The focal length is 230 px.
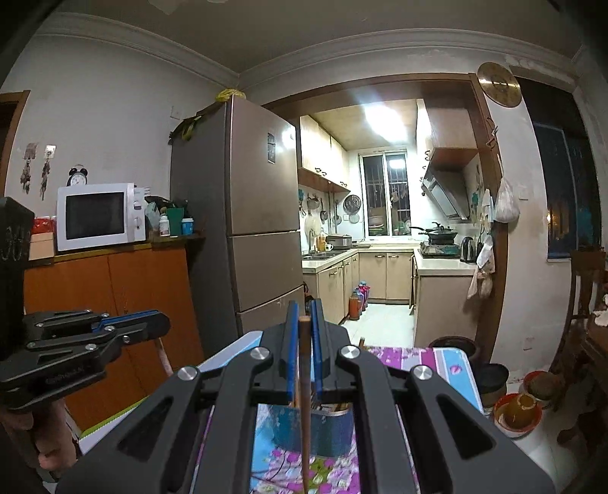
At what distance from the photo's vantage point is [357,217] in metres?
3.54

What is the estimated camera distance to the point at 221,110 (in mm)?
954

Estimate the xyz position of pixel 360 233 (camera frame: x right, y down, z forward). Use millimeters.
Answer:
(860, -288, 3544)

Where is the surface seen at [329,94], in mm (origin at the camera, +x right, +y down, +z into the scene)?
(170, -1111, 1373)

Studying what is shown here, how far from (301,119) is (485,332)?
2.38 metres

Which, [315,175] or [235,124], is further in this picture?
[315,175]

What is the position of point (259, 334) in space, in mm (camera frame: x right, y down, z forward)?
(-173, 314, 840)

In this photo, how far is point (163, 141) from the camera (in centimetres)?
116.7

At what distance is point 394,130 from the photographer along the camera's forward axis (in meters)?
2.56

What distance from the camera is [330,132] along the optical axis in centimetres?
268.8

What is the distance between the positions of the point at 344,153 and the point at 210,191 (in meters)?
2.74

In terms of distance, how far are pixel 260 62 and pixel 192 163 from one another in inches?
45.84

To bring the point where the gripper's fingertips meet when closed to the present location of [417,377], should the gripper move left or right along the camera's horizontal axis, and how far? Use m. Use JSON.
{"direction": "right", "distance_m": 0.036}

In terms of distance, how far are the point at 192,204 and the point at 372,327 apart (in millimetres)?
2171

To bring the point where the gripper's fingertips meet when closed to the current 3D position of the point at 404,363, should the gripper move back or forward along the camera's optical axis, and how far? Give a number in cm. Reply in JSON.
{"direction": "forward", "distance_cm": 43.7}

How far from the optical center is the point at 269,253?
1.18 m

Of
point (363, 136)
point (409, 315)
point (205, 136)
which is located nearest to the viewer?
point (205, 136)

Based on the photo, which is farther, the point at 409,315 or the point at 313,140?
the point at 409,315

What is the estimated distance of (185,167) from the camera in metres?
1.15

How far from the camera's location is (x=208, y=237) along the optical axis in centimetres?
106.1

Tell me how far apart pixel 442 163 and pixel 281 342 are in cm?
216.1

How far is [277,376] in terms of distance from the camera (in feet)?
0.23

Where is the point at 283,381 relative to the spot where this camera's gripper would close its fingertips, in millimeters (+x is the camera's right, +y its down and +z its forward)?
(-8, 6, -60)

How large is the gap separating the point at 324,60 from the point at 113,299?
1968 mm

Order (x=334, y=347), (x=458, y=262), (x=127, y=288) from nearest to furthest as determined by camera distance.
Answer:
(x=334, y=347) < (x=127, y=288) < (x=458, y=262)

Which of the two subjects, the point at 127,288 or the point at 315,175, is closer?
the point at 127,288

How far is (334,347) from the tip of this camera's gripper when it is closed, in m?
0.04
